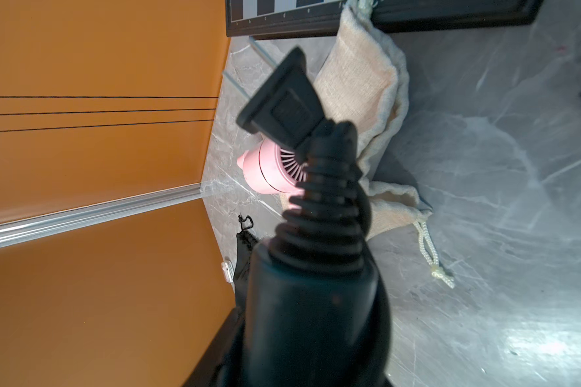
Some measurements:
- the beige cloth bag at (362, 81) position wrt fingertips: 5 cm to the right, then 8 cm up, then 12 cm forward
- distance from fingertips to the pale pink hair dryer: 14 cm
